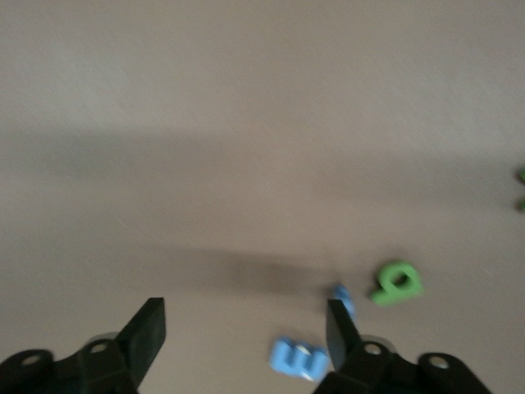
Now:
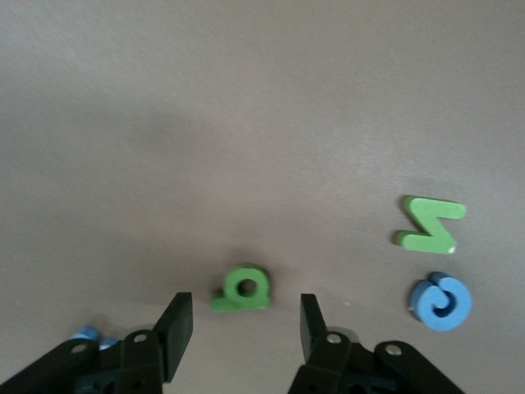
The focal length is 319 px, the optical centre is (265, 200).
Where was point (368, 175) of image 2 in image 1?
[477, 161]
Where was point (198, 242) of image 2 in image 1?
[346, 253]
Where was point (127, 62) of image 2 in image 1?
[259, 133]
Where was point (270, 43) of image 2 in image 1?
[365, 81]
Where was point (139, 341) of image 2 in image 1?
on the gripper
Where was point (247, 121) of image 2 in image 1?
[362, 148]
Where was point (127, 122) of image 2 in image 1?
[270, 178]
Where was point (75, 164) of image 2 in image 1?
[240, 220]
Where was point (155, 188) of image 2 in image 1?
[303, 221]
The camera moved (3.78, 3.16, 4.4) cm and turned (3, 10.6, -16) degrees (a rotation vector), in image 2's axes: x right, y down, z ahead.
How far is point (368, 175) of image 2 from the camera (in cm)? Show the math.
In image 1: (477, 161)
Lens distortion: small
Without the rotation = (477, 161) rotated by (-3, -10.6, 16) degrees = (401, 227)
Shift in y = 227 - 175 = 52 px
Pixels from centre = 227 - 200 = 27 px
Depth = (focal length * move down - pixels from centre * move ahead) / shift = (319 * 3.16 - 27 * 4.4) / 52 = (1008.04 - 118.8) / 52 = 889.24 / 52 = 17.1 cm
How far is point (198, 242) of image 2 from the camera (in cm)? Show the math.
In image 1: (346, 253)
Lens distortion: small
Without the rotation = (346, 253) rotated by (-3, -10.6, 16) degrees = (267, 281)
Shift in x = 267 - 198 = 69 px
Pixels from centre = 267 - 265 = 2 px
Depth = (focal length * move right - pixels from centre * move ahead) / shift = (319 * 3.78 - 2 * 4.4) / 69 = (1205.82 - 8.8) / 69 = 1197.02 / 69 = 17.3 cm
